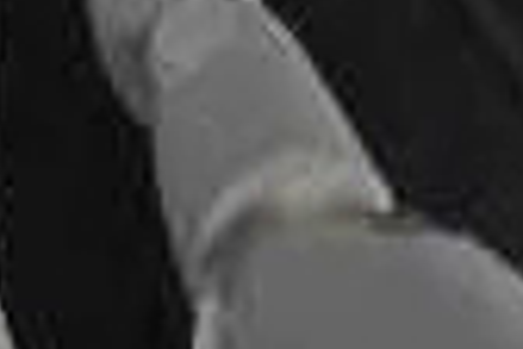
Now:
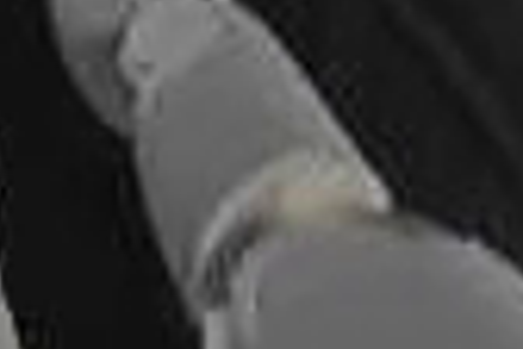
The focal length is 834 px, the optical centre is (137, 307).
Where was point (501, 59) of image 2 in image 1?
out of view
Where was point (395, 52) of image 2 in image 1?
out of view
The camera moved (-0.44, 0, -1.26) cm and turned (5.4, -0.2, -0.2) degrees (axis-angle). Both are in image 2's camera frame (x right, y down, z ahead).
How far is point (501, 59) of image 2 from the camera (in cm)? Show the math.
Same point in image 1: out of view, so can't triangulate
Estimated depth ≈ 110.1 cm
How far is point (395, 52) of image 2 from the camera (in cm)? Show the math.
Same point in image 1: out of view, so can't triangulate
Estimated depth ≈ 97.5 cm
